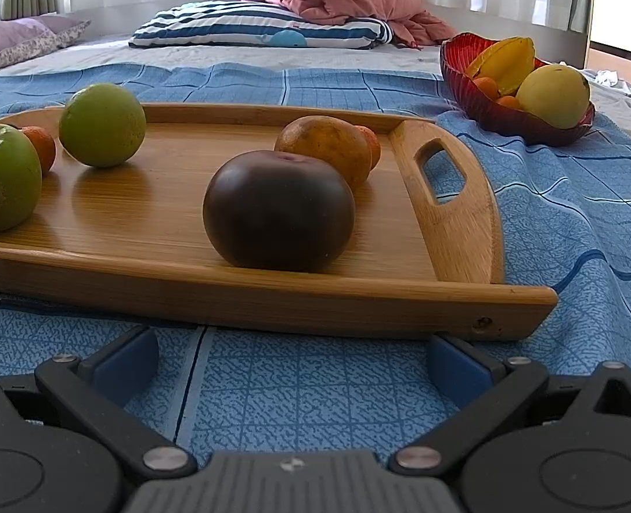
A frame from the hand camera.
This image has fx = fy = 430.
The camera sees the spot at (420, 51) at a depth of 112.3 centimeters.
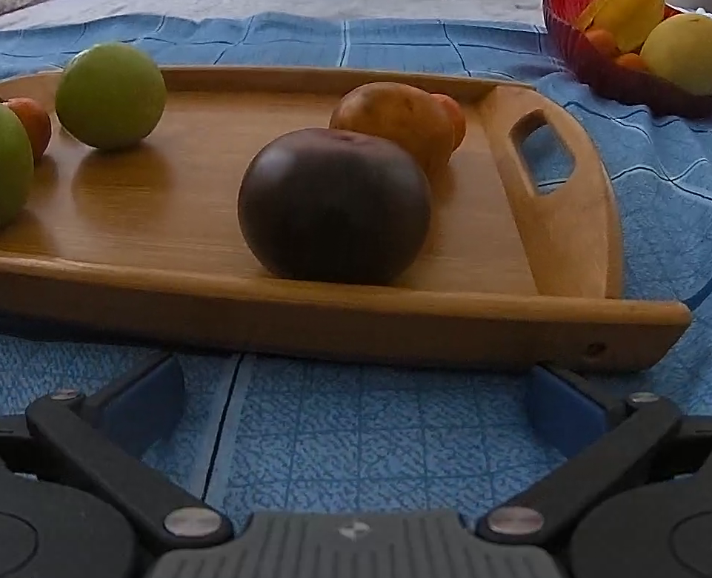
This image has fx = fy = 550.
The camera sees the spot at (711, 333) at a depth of 16.0 centimeters.
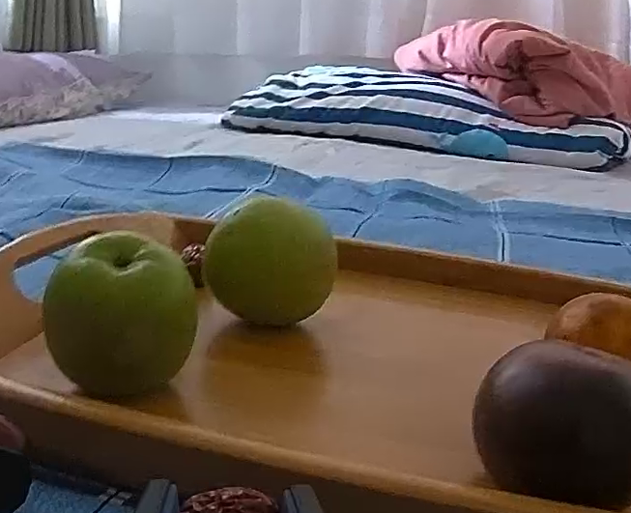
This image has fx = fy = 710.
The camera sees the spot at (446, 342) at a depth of 32.8 centimeters.
